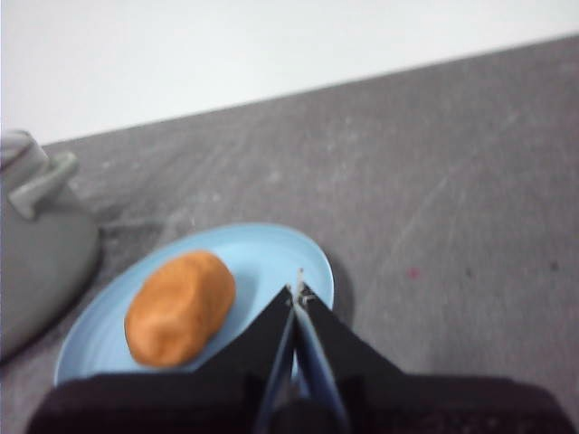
To centre the potato in the photo, should the potato be slid left or right, as seen from the camera? right
For someone being photographed and looking back at this camera, is the potato on their right or left? right
